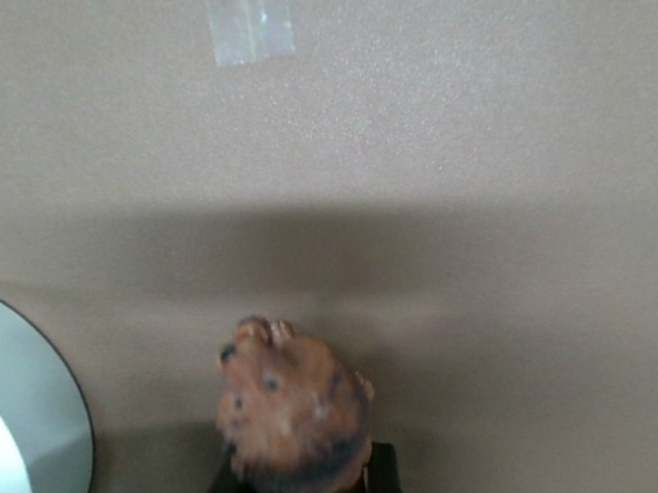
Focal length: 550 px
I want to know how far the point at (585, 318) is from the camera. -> 174 mm.
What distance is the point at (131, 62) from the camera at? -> 165 mm.
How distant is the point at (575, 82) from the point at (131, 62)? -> 133 mm.
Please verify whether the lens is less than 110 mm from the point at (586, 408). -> No.
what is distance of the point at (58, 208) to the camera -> 172 mm.
